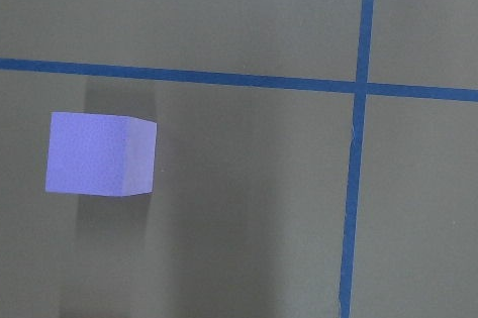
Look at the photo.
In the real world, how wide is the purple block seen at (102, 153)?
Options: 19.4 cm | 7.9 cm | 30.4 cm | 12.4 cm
7.9 cm
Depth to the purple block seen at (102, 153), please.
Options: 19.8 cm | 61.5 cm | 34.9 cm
34.9 cm
